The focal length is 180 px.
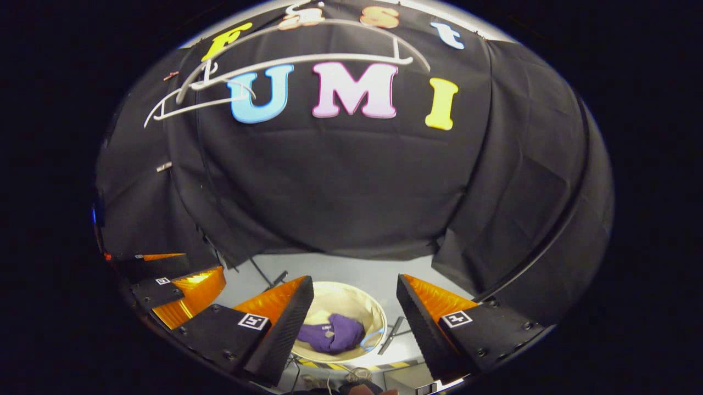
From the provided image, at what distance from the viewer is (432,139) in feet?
2.295

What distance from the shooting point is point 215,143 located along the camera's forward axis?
2.030 feet

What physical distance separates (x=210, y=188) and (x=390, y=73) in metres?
1.104

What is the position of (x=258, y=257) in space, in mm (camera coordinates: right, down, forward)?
(-754, 504, 1185)

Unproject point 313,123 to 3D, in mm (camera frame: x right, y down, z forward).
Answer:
(-163, -362, 640)

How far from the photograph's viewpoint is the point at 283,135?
66.0cm

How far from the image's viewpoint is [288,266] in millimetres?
1132

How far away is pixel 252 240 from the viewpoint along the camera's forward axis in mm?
1083

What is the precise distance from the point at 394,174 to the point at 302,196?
0.467m

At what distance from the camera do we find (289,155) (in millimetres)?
719

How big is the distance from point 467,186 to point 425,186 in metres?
0.318

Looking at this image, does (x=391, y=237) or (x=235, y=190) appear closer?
(x=235, y=190)

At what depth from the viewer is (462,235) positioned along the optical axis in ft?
3.195

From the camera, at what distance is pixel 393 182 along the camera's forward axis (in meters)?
0.829

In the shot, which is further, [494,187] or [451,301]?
[494,187]

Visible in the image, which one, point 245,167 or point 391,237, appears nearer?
point 245,167

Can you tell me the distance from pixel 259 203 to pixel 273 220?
147 millimetres

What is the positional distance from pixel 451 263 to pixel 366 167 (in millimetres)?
948

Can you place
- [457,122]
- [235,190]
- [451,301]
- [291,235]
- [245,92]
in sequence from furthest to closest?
[291,235] → [235,190] → [457,122] → [245,92] → [451,301]

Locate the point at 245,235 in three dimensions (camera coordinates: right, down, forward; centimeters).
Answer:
(-74.8, 26.2, 103.1)

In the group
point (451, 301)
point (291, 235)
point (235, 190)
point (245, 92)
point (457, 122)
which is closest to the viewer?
point (451, 301)

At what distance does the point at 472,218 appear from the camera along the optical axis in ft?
2.928

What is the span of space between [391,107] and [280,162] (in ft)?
1.807
